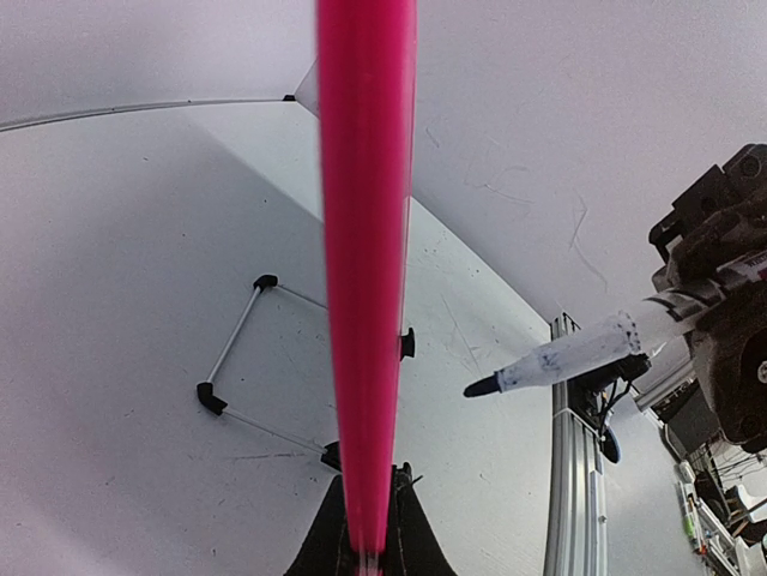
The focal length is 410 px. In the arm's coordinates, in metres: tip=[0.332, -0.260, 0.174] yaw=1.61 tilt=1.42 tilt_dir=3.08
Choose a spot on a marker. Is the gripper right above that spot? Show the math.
Marker: at (563, 357)
Going straight down, the gripper lands at: (374, 487)
Error right in the picture ≈ 0.004 m
Error up in the picture ≈ 0.002 m
Picture right, in the arm's axes = (cos(yaw), sin(yaw)) = (cos(1.61), sin(1.61)) = (-0.039, 0.999)
Picture up, in the arm's axes = (-sin(yaw), cos(yaw)) = (-0.999, -0.039)
Move = error right * picture right + error up * picture up = 0.004 * (-0.039, 0.999) + 0.002 * (-0.999, -0.039) = (-0.002, 0.004) m
Target = tip + move = (0.332, -0.260) + (-0.002, 0.004) = (0.330, -0.256) m
Distance to move = sqrt((-0.002)^2 + 0.004^2) = 0.004 m
Lined up (within 0.02 m)? 0.004 < 0.02, so yes
